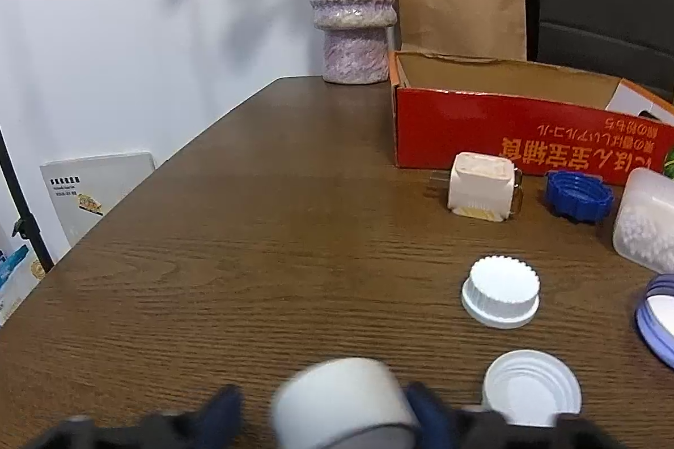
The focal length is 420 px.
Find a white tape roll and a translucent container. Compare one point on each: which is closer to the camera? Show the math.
White tape roll: pixel (342, 420), depth ≈ 11.8 cm
Translucent container: pixel (657, 234), depth ≈ 20.7 cm
Comparison: 11.8 < 20.7
Closer to the camera: white tape roll
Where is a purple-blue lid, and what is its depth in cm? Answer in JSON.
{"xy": [660, 341], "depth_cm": 16.4}
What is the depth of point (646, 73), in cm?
45.2
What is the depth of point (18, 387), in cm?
18.3
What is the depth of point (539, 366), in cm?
15.4
